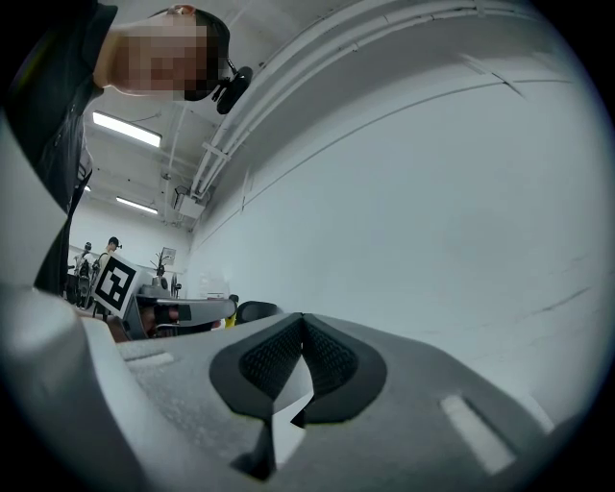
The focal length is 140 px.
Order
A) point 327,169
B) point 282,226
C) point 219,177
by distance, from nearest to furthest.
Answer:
1. point 327,169
2. point 282,226
3. point 219,177

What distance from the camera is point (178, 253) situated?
3905mm

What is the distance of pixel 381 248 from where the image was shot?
53.1 centimetres

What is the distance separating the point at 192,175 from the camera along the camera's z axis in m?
2.357

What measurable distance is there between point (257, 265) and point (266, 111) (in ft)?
4.422

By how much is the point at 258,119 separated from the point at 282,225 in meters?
1.080

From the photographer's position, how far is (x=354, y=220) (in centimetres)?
63.8

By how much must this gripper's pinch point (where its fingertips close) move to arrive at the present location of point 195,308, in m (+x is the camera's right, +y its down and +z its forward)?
(-0.124, 0.025, 0.034)

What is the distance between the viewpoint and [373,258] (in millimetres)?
546

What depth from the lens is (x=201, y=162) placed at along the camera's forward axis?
1528 millimetres

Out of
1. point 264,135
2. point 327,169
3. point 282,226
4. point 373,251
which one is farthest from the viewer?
point 264,135

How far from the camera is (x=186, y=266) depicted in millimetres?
4068

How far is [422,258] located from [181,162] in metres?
3.651

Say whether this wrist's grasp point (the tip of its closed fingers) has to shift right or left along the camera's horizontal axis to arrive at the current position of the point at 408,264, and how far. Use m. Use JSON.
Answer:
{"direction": "right", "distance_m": 0.376}

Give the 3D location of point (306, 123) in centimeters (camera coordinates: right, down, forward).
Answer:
(0.6, -113.8, 114.7)

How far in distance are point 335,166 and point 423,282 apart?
0.723 meters

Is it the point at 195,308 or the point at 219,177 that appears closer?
the point at 195,308

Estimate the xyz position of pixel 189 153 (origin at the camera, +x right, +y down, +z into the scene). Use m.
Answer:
(-2.184, -1.708, 2.048)

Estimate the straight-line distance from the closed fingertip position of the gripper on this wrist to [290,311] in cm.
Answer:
73.2

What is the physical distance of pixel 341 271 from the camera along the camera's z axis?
0.624 metres

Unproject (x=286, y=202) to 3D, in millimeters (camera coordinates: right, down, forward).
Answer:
(-132, -293, 1004)

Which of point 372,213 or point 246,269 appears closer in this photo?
point 372,213

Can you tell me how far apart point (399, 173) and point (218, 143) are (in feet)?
5.951

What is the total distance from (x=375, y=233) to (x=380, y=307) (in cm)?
29.6

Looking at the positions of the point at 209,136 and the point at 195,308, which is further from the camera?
the point at 209,136

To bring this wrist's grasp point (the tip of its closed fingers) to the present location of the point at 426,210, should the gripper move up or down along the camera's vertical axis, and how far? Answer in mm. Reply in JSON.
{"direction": "up", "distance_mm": 174}

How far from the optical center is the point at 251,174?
166.1 centimetres
